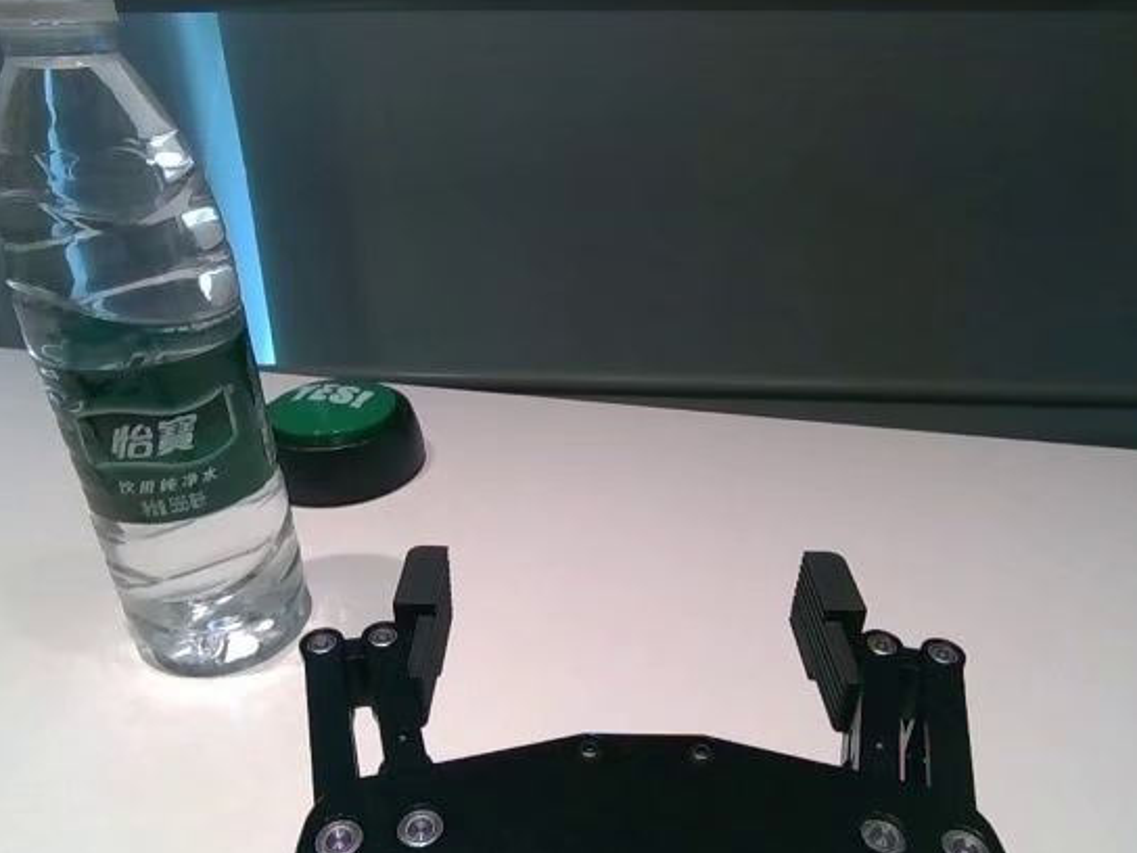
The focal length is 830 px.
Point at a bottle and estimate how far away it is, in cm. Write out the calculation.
Location: (147, 377)
Opposite edges: (24, 339), (237, 278)
Span in the image = √((237 − 24)² + (339 − 278)²) = 222 px
Actual span ≈ 6.2 cm
Depth = focal length × actual span ÷ span in the image = 830 × 6.2 ÷ 222 = 23.2 cm
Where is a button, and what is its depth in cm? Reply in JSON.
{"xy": [335, 431], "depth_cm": 38.9}
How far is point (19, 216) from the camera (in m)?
0.220
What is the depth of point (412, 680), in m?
0.141
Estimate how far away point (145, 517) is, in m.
0.261
